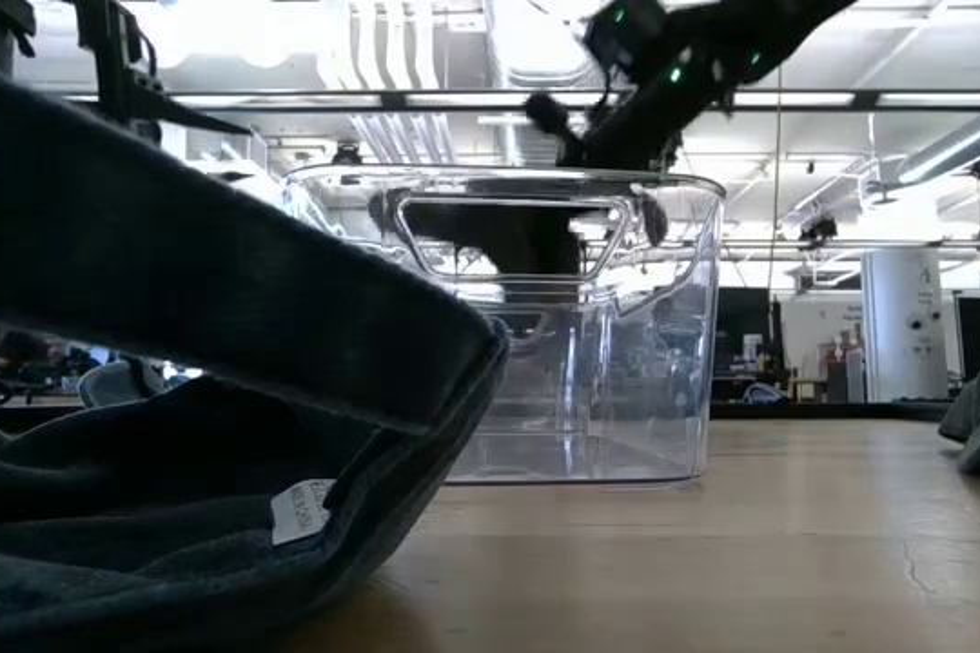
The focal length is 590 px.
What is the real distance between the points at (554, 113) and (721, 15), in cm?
15.7
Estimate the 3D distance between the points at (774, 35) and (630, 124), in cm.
13.3
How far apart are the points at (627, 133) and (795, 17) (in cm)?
16.0
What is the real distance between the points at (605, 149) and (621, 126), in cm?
2.5
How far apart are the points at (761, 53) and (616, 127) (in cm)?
13.4
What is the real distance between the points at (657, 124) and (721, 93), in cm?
5.8
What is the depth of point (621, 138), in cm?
54.3
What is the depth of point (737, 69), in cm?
52.3
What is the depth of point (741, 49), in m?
0.49
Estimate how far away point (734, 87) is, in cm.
51.7
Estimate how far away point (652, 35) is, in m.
0.53
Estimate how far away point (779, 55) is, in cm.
52.3
